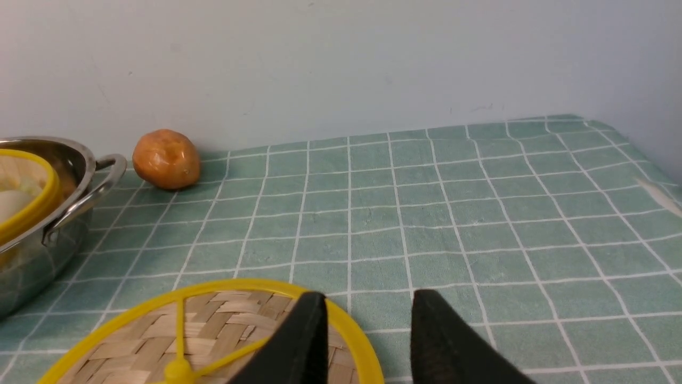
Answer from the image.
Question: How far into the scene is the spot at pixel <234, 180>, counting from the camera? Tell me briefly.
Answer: Maybe 460mm.

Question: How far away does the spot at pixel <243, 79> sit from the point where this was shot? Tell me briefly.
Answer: Approximately 473mm.

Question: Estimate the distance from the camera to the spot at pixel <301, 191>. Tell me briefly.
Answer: It's 431mm away.

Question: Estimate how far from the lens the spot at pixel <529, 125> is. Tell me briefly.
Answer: 503mm, roughly.

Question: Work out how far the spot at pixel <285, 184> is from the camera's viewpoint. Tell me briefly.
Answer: Looks like 444mm.

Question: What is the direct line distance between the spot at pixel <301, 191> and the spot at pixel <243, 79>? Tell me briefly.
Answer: Estimated: 132mm.

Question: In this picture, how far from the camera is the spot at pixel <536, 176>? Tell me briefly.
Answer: That's 421mm.

